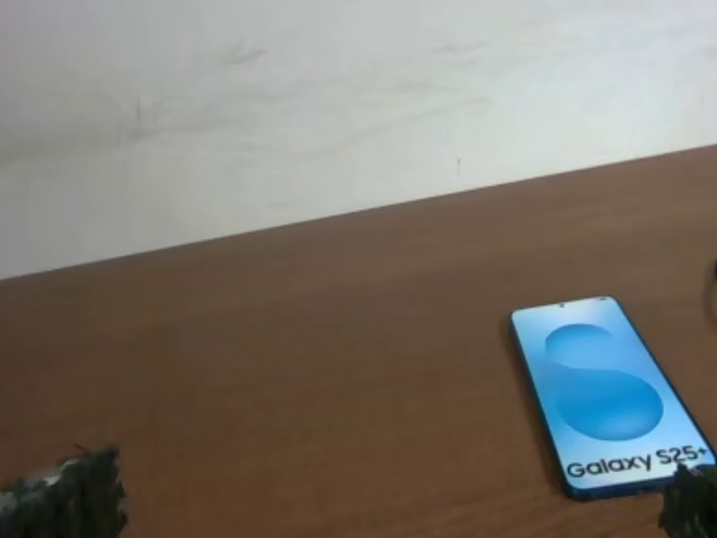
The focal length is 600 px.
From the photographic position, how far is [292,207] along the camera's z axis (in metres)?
0.63

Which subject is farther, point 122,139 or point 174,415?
point 122,139

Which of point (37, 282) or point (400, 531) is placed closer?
point (400, 531)

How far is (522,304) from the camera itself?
0.43 meters

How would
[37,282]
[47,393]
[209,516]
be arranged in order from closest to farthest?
[209,516], [47,393], [37,282]

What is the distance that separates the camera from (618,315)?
380 millimetres

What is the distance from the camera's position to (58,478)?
8.4 centimetres

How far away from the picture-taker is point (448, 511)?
0.949 ft

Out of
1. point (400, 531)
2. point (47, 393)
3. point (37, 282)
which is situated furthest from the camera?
point (37, 282)

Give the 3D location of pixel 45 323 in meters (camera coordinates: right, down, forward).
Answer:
(-0.272, 0.048, 0.543)

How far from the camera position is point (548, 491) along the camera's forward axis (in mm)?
286

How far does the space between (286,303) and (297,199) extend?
16.0 cm

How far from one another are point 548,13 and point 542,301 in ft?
0.96

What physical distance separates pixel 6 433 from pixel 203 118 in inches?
12.39

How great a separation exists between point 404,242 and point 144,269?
0.26 m

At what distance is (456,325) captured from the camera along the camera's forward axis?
423 mm

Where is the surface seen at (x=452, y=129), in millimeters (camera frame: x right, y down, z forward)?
(95, -139, 597)

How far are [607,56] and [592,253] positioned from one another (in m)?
0.23

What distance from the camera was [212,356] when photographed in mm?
446

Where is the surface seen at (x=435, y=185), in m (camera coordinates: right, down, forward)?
(0.082, -0.087, 0.623)

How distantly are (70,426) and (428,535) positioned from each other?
0.26m

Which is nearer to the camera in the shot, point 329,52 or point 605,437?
point 605,437

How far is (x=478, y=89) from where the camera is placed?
58.0 cm
